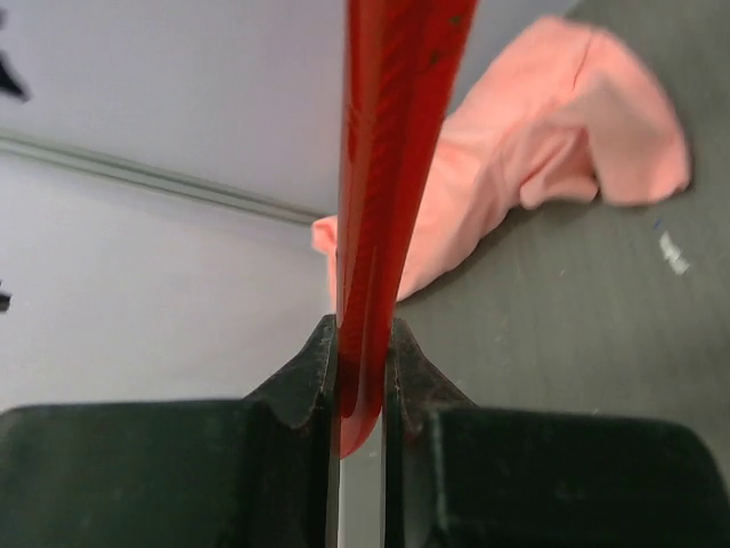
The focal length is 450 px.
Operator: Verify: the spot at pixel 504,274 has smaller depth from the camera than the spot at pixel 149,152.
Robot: Yes
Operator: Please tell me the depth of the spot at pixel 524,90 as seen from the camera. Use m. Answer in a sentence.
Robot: From the look of it, the spot at pixel 524,90 is 0.432 m from the camera.
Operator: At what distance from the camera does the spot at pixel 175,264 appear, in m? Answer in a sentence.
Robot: The z-distance from the camera to the spot at pixel 175,264 is 0.740 m.
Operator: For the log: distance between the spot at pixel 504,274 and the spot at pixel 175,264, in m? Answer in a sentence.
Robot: Measured in 3D, the distance from the spot at pixel 504,274 to the spot at pixel 175,264 is 0.539 m.
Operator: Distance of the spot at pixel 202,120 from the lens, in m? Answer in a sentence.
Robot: The spot at pixel 202,120 sits 0.648 m from the camera.
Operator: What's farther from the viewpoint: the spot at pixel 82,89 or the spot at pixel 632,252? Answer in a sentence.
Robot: Of the spot at pixel 82,89 and the spot at pixel 632,252, the one sitting further away is the spot at pixel 82,89.
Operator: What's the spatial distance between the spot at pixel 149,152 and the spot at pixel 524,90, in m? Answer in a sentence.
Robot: distance from the spot at pixel 149,152 to the spot at pixel 524,90 is roughly 0.570 m
